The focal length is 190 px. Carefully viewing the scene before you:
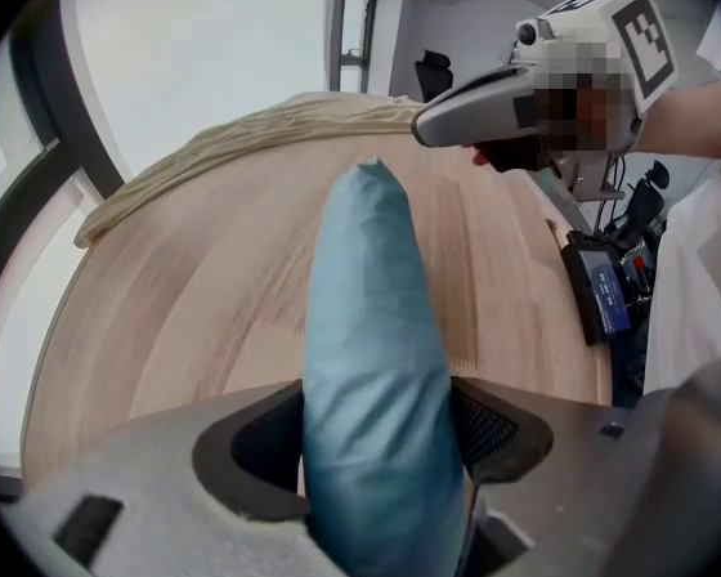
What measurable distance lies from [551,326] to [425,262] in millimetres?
138

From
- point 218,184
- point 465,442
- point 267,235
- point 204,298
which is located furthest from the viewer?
point 218,184

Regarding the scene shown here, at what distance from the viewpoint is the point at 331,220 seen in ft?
0.328

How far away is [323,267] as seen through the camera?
0.091 m

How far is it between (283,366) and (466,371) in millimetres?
119

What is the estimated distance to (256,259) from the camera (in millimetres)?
152

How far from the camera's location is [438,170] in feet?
0.821

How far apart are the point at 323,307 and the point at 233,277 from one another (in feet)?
0.353

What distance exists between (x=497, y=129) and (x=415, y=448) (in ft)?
0.533

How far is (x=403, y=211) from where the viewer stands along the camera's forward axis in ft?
0.330

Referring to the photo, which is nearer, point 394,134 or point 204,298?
point 204,298

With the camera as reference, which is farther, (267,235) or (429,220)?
(429,220)

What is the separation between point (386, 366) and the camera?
63 millimetres

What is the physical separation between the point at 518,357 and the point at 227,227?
0.284 metres

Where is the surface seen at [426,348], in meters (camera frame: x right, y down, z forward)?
(0.025, 0.023, 0.071)

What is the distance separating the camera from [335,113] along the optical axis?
13.56 inches

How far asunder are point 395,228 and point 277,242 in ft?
0.372

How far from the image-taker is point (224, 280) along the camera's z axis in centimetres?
14.1

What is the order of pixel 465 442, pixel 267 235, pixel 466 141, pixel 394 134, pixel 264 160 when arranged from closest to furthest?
pixel 465 442
pixel 466 141
pixel 267 235
pixel 264 160
pixel 394 134

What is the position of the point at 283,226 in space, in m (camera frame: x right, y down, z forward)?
(-0.072, -0.058, 0.172)

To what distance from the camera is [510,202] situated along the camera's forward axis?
0.229m

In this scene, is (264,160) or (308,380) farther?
(264,160)

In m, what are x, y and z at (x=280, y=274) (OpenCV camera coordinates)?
(-0.062, -0.010, 0.146)
